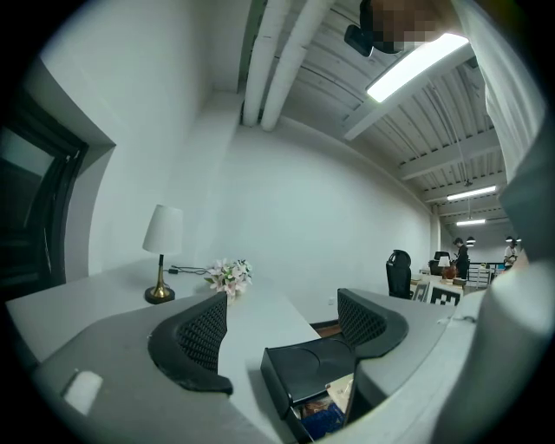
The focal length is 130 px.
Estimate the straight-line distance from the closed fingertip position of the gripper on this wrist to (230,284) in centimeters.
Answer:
46.5

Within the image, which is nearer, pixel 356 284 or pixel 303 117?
pixel 303 117

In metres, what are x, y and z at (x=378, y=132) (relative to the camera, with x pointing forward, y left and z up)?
(1.494, -1.546, 1.409)

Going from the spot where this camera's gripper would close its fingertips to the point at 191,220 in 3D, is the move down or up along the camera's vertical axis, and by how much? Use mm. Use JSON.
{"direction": "up", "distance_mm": 69}

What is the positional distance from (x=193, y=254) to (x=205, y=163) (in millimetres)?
741

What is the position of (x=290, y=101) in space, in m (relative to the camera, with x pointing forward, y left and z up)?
(1.304, -0.141, 1.535)

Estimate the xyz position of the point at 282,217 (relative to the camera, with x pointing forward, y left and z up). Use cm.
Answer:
(131.9, -3.3, 5.5)

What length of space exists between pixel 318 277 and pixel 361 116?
202.4 cm

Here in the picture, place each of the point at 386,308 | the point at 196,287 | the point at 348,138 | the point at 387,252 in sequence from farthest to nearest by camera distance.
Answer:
the point at 387,252 → the point at 348,138 → the point at 196,287 → the point at 386,308

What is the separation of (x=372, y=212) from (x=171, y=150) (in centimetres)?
243.2

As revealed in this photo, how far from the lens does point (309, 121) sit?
4.607 ft

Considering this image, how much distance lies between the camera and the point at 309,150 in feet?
4.804

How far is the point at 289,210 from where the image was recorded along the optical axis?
1.344m

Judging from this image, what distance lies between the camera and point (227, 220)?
3.857 feet

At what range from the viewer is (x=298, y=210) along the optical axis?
1.372 metres

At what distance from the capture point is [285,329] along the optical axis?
40.0cm

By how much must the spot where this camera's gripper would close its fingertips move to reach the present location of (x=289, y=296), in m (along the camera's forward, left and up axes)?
(1.172, -0.101, -0.730)

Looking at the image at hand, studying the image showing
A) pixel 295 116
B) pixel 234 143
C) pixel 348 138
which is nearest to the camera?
pixel 234 143

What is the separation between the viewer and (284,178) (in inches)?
53.32

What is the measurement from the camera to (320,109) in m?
1.380

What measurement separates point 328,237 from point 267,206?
30.47 inches

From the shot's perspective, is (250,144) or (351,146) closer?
(250,144)

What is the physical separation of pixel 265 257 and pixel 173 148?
124.1cm

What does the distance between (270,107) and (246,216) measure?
3.659 feet

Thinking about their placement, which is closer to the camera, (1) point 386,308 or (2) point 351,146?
(1) point 386,308

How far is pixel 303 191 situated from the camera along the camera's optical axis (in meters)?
1.402

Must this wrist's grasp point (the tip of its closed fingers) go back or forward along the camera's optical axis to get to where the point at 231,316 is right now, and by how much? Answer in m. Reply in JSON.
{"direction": "forward", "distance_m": 0.313}
